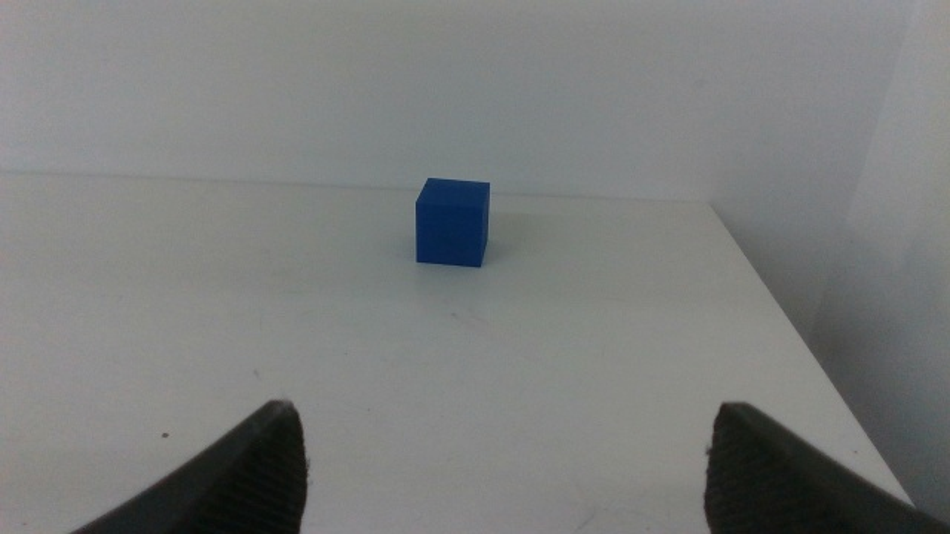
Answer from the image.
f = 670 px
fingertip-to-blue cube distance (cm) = 38
